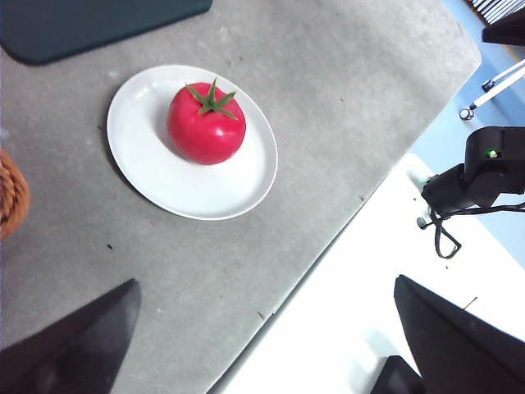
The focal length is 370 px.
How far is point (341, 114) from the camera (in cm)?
55.7
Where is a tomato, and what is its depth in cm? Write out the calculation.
Pixel: (207, 122)
Edges: (189, 85), (222, 161)
Apparent size = √((222 - 189)² + (161 - 85)²) = 83 px
Physical size ≈ 8.0 cm
Depth = focal length × physical size / apparent size = 370 × 8.0 / 83 = 35.7 cm
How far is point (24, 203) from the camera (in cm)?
26.5
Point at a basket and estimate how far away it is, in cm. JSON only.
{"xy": [15, 196], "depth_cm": 26.1}
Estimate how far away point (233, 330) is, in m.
0.361
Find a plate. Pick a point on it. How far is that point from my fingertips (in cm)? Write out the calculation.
Where the fingertips would meet: at (271, 286), depth ≈ 12.3 cm
Plate: at (223, 190), depth ≈ 41.1 cm
Forward = object depth - fingertip depth = 41.1 - 12.3 = 28.8 cm
Right of the fingertips ≈ -5.1 cm
Down from the fingertips ≈ -3.7 cm
Distance = √(forward² + right² + down²) = √(28.8² + (-5.1)² + (-3.7)²) = 29.5 cm
